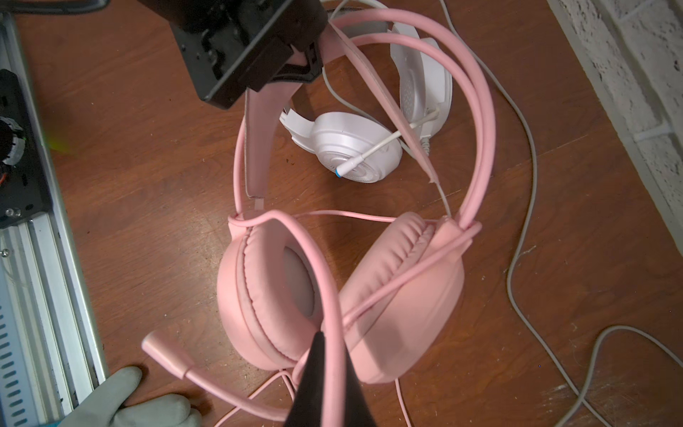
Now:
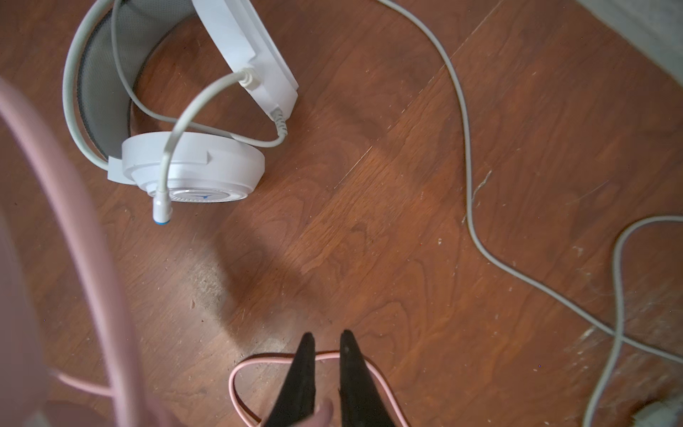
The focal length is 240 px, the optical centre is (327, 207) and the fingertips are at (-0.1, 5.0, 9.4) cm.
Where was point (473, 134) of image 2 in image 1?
[533, 215]
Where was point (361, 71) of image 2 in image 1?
[472, 135]
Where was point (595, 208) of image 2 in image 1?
[595, 304]
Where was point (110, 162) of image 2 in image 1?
[291, 114]
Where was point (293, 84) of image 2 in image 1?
[439, 125]
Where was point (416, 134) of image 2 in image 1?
[495, 196]
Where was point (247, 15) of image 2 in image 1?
[450, 77]
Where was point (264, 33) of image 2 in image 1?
[450, 92]
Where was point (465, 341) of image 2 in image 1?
[474, 356]
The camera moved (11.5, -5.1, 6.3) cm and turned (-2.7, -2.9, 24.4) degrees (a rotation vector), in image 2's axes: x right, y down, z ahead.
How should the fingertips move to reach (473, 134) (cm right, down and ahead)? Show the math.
Same point in image 1: (533, 215)
Lens distortion: small
With the camera's turn undone = (533, 215) rotated by (2.7, 2.9, -24.4) degrees = (538, 111)
Shift in x = 538 - 473 = 65 px
Pixels from centre = 538 - 327 = 211 px
Depth = (focal length × move right - pixels from centre × move ahead) / shift = (240 × 11.5 - 211 × 6.3) / 65 = (2760 - 1329.3) / 65 = 1430.7 / 65 = 22.0 cm
Right of the camera ≈ 13.5 cm
Down from the camera ≈ -6.3 cm
From the fingertips = (right, down, depth) - fingertips = (13.5, -6.3, 22.0) - (-0.1, 5.0, 9.4) = (13.6, -11.3, 12.6) cm
Between the fingers? no
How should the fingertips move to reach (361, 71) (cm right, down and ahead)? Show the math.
Same point in image 1: (472, 135)
Lens distortion: small
With the camera's turn undone = (472, 135) rotated by (2.7, 2.9, -24.4) degrees = (444, 61)
Shift in x = 444 - 361 = 83 px
Pixels from centre = 444 - 327 = 117 px
Depth = (focal length × move right - pixels from centre × move ahead) / shift = (240 × 11.5 - 117 × 6.3) / 83 = (2760 - 737.1) / 83 = 2022.9 / 83 = 24.4 cm
Right of the camera ≈ 3.5 cm
Down from the camera ≈ -13.1 cm
From the fingertips = (right, down, depth) - fingertips = (3.5, -13.1, 24.4) - (-0.1, 5.0, 9.4) = (3.6, -18.1, 15.0) cm
Between the fingers? no
